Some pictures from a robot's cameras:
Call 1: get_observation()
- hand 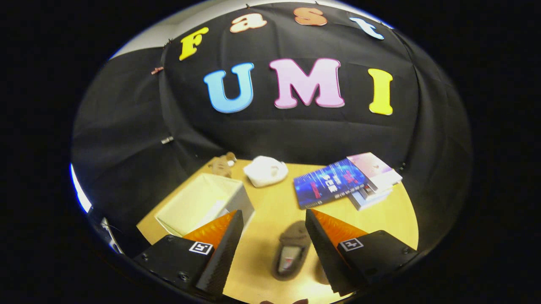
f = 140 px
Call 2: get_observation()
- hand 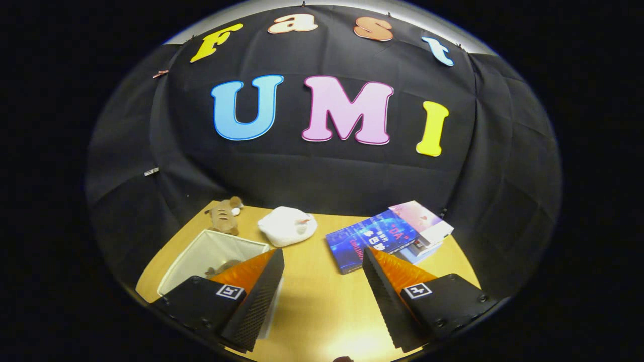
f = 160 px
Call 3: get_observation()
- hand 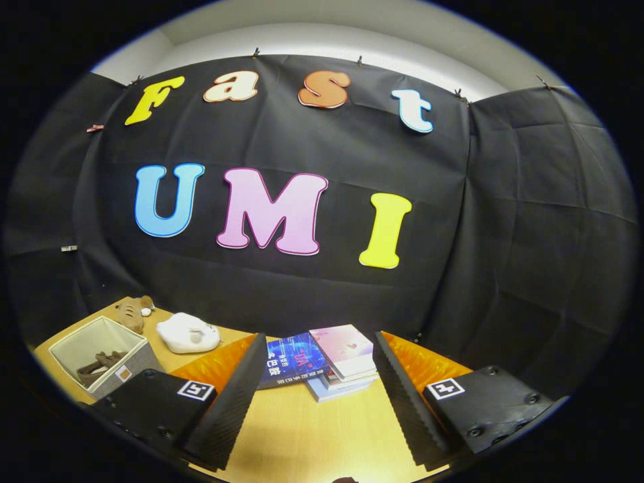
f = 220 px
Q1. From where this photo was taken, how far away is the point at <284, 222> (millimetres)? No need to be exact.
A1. 749 millimetres.

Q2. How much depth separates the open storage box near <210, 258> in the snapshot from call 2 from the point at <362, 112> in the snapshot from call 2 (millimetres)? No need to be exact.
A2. 251 millimetres.

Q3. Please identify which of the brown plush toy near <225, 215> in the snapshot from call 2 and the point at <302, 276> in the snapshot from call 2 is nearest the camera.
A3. The point at <302, 276> in the snapshot from call 2 is the nearer one.

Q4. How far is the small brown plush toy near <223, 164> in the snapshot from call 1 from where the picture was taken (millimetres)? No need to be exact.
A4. About 739 millimetres.

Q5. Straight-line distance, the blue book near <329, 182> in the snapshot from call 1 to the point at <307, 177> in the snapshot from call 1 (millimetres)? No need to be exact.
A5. That's roughly 103 millimetres.

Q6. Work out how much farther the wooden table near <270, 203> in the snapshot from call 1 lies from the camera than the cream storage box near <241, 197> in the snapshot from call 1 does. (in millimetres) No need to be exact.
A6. By about 116 millimetres.

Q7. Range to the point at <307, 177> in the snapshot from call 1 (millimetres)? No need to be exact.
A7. Approximately 552 millimetres.

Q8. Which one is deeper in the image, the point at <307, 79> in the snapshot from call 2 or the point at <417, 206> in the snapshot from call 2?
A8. Looks like the point at <417, 206> in the snapshot from call 2.

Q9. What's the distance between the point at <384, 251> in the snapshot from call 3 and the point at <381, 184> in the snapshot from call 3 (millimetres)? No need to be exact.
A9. approx 288 millimetres

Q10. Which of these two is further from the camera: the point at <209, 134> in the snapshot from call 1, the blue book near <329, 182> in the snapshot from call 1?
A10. Probably the point at <209, 134> in the snapshot from call 1.

